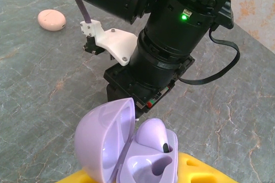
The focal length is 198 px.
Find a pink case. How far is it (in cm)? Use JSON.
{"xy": [51, 20], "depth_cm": 37.0}
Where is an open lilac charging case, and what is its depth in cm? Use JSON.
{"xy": [147, 171], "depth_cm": 7.2}
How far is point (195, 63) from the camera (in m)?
0.441
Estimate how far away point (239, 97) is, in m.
0.419
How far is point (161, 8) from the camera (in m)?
0.173
